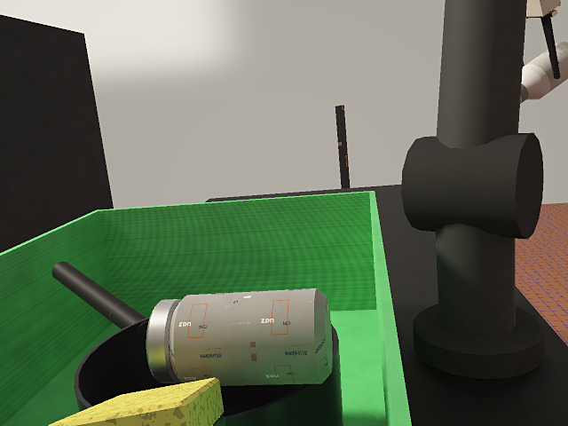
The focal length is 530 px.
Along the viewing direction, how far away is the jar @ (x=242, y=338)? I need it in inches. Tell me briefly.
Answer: Looks like 12.7 inches.
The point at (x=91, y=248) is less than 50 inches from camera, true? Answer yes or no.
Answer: yes
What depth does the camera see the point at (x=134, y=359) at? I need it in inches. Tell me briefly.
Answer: 18.5 inches, roughly.
